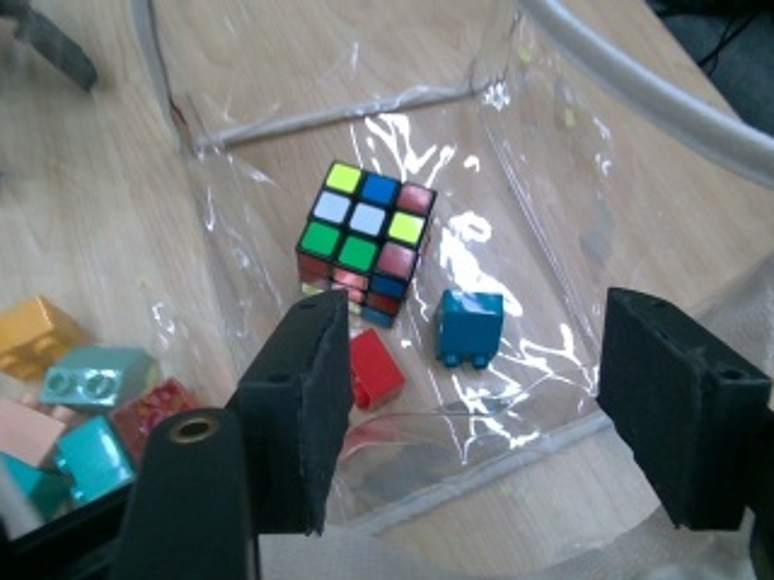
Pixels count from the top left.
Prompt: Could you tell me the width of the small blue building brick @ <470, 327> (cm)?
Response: 3.3 centimetres wide.

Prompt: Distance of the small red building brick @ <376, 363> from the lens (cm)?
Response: Roughly 25.5 centimetres.

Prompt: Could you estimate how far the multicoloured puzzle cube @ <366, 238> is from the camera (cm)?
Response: Depth: 25.0 centimetres.

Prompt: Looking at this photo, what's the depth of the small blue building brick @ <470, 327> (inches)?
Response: Its depth is about 10.7 inches.

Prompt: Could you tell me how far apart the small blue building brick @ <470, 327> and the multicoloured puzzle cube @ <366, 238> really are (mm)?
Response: About 71 millimetres.

